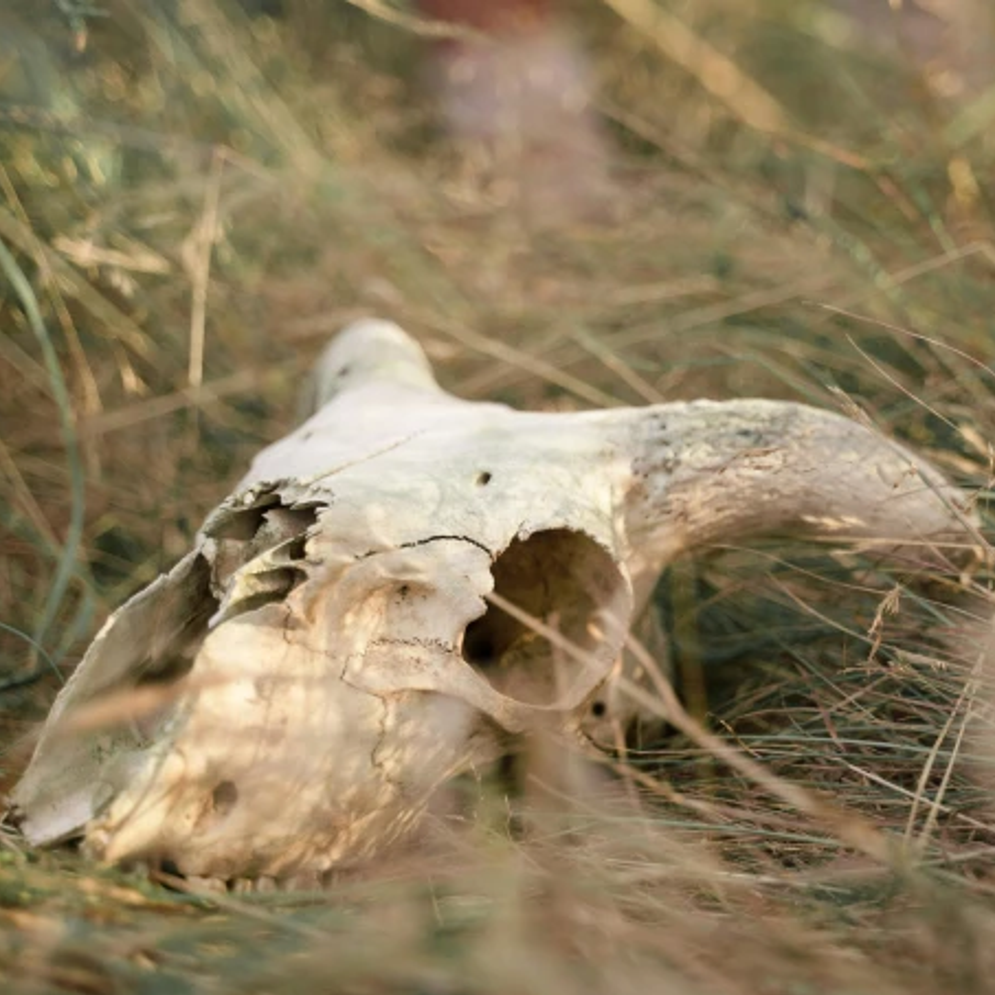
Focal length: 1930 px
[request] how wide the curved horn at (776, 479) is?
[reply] 3.3 cm
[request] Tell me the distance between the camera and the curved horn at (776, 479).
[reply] 50.2 cm
